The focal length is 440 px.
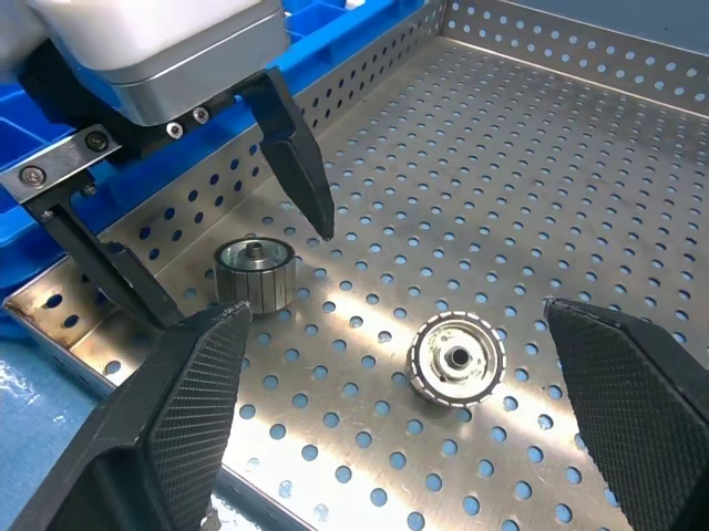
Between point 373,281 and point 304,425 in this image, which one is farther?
point 373,281

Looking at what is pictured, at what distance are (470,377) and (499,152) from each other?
7.70 inches

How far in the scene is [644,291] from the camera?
241mm

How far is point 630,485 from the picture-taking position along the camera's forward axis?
0.072 m

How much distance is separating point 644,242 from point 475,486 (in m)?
0.189

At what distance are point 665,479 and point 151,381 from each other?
7.7 centimetres

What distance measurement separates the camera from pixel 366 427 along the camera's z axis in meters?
0.184

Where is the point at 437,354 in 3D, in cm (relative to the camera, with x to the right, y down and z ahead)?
(3.6, 3.6, 18.1)

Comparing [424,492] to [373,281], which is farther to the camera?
[373,281]

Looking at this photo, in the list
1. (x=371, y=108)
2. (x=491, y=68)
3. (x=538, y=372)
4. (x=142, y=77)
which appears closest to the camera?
(x=142, y=77)

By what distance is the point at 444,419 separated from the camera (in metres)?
0.188

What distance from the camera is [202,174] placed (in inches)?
8.76

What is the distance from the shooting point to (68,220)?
14.6cm

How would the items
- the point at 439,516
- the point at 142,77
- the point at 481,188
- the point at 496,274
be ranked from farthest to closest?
1. the point at 481,188
2. the point at 496,274
3. the point at 439,516
4. the point at 142,77

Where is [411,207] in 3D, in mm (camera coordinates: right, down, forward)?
(38, -37, 272)

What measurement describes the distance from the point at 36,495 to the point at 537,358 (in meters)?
0.204

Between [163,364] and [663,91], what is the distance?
0.455m

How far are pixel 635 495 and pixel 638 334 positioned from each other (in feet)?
0.085

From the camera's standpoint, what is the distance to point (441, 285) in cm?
23.6

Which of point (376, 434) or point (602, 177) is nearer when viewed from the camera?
point (376, 434)

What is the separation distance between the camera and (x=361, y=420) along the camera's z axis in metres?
0.186

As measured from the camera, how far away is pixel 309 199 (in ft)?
0.735

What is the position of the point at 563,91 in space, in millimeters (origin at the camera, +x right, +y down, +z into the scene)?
(185, -154, 379)
